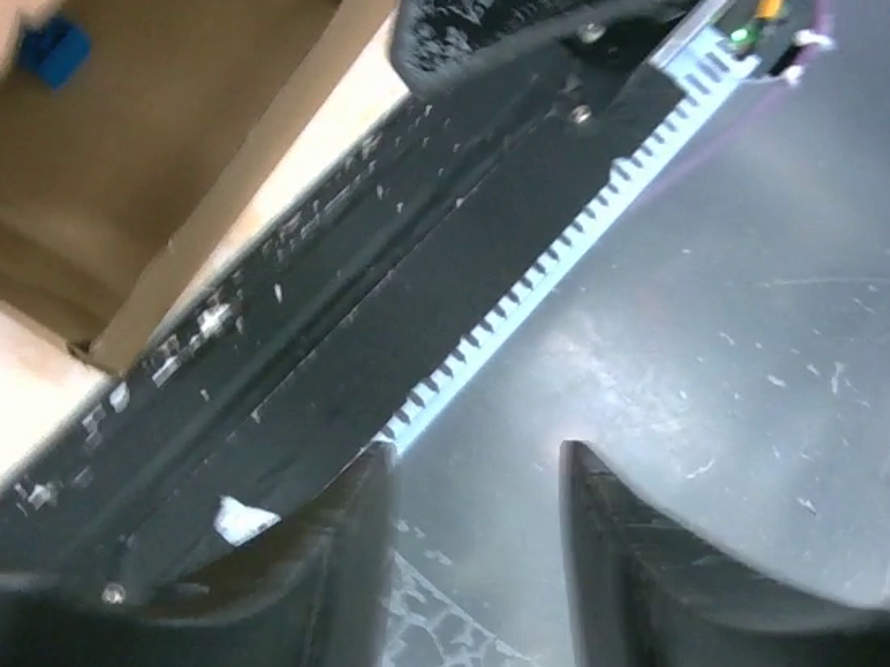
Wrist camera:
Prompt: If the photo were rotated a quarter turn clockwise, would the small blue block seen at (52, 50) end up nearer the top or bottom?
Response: top

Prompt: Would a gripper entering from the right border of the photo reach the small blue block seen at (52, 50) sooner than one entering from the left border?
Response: no

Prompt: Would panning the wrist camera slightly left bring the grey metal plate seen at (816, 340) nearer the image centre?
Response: no

